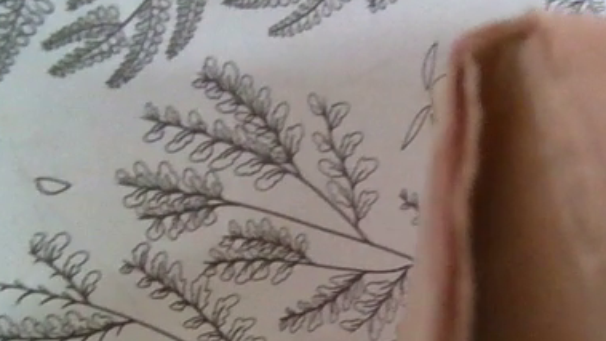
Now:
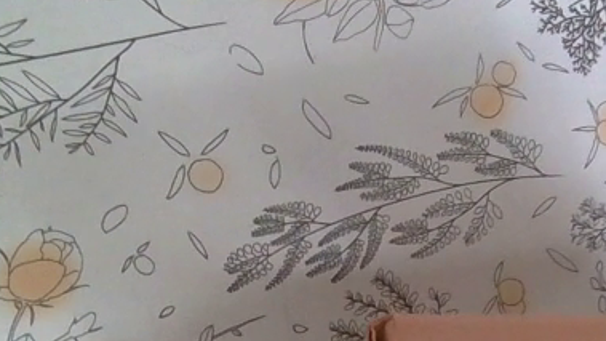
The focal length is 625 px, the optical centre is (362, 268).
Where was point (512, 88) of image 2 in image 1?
out of view
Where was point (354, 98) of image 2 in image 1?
out of view
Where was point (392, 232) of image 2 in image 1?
out of view
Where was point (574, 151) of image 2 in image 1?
out of view
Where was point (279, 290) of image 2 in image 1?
out of view
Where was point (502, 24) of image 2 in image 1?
out of view
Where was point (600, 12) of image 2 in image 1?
out of view
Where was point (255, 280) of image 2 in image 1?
out of view
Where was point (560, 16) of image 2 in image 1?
out of view
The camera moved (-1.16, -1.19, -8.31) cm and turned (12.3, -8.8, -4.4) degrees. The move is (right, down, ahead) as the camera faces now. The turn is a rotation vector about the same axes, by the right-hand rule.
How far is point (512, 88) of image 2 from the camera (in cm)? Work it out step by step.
Same point in image 1: out of view, so can't triangulate
Depth by eye ~ 19.8 cm
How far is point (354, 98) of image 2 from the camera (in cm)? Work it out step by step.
Same point in image 1: out of view, so can't triangulate
Depth by eye ~ 18.0 cm
